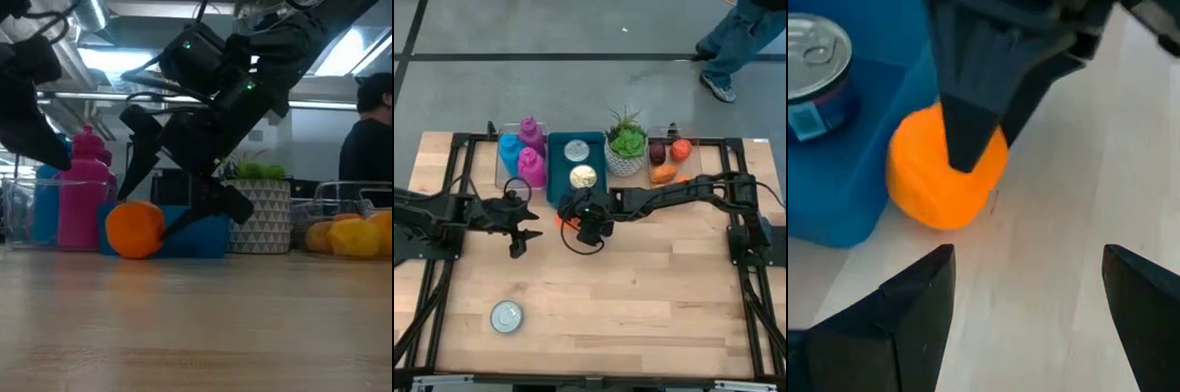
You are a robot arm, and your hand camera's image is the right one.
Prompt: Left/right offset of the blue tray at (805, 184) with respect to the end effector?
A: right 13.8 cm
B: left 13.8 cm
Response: B

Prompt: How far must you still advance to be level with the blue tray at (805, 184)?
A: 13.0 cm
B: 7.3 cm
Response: A

